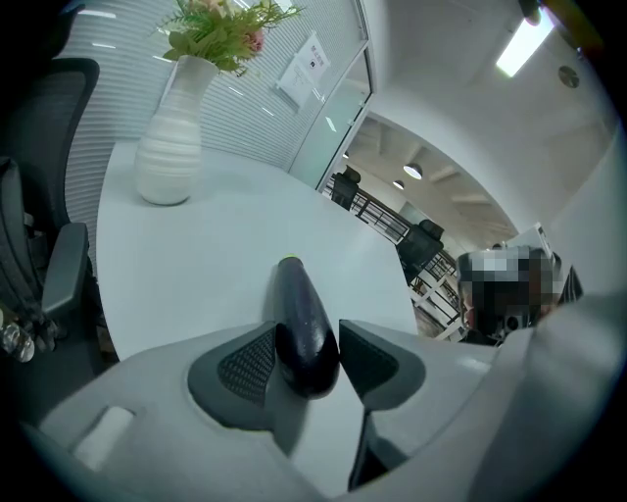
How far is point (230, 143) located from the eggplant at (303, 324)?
distance from point (230, 143) to the eggplant at (303, 324) is roughly 98.3 cm
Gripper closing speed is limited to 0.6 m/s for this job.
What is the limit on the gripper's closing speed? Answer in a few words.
0.6 m/s
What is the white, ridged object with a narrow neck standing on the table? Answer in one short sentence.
It is a vase.
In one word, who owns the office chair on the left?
Unknown
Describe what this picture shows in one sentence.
A gripper's two dark jaws are on either side of an eggplant over a white table, with a vase of flowers and an office space in the background.
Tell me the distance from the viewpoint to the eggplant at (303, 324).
From the lens, the eggplant at (303, 324) is about 10.5 cm away.
